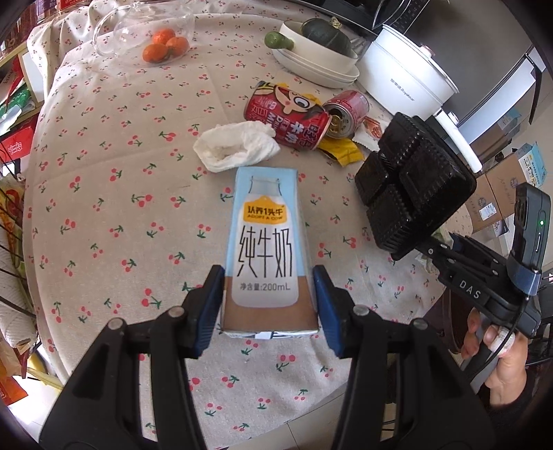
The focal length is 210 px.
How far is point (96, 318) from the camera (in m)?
0.108
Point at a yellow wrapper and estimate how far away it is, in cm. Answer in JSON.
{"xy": [340, 152], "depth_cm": 23.7}
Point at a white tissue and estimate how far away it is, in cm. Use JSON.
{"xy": [238, 147], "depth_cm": 16.3}
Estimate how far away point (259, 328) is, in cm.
9.2
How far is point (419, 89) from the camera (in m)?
0.289
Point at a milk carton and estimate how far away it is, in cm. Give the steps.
Pixel: (264, 249)
Endpoints: (227, 250), (307, 250)
Apparent span = 307 - 227 = 80 px
Physical span ~ 4.5 cm
Distance from the camera = focal length * physical span / apparent span = 210 * 4.5 / 80 = 11.8 cm
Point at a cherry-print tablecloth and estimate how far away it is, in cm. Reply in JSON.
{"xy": [104, 215], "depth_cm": 13.9}
